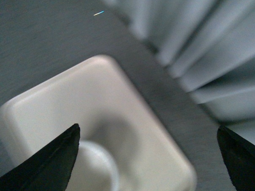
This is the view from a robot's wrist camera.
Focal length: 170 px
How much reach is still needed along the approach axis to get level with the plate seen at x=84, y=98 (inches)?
About 7.2in
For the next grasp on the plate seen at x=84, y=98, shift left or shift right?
Left
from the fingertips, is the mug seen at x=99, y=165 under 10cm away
No
